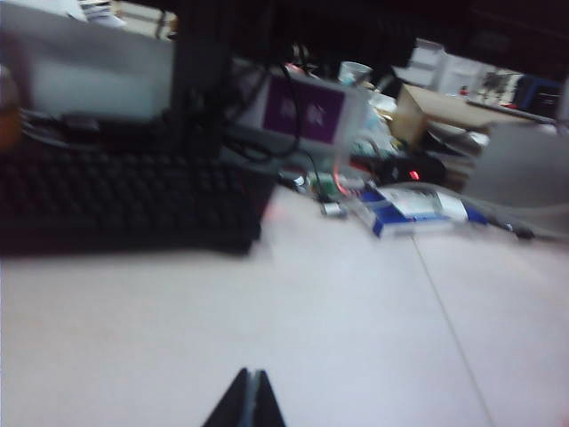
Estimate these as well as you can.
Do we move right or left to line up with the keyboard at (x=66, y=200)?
left
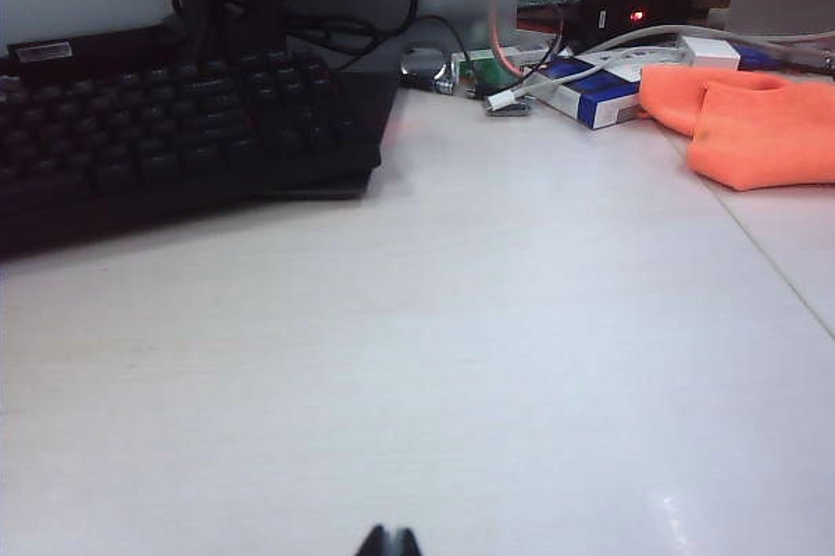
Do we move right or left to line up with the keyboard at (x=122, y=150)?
left
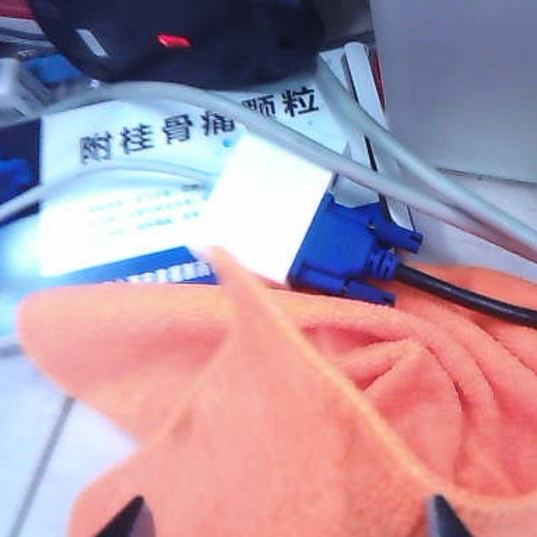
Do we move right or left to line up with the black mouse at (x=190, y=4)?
left
